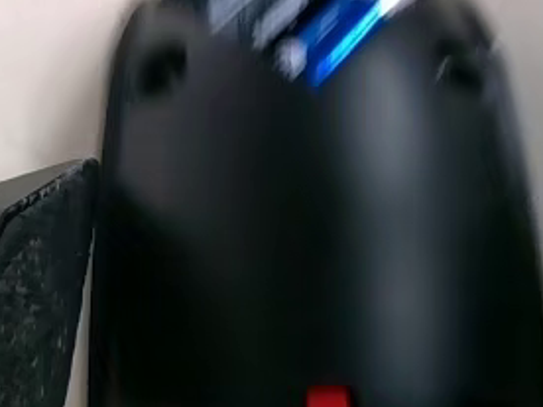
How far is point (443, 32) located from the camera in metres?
0.111

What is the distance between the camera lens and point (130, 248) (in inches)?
3.78

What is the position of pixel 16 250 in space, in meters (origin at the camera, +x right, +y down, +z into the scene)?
(-0.024, 0.004, 0.074)

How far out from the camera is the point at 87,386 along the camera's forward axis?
0.318 ft

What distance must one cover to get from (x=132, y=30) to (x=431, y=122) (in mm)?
47

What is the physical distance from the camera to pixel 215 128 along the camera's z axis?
9.8 cm

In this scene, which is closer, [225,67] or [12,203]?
[12,203]

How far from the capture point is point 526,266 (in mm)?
102

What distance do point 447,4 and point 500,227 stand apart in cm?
3.7

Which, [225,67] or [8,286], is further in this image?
[225,67]

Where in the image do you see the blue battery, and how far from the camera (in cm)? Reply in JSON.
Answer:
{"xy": [343, 26], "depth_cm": 10.9}

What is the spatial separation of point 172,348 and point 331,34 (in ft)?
0.157

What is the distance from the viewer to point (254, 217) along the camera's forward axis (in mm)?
93

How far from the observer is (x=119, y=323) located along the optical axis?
0.094 m

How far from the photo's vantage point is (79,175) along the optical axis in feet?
0.319

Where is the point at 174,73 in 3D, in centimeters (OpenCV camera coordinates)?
(-1.3, -1.8, 10.6)

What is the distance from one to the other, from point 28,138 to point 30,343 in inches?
2.38
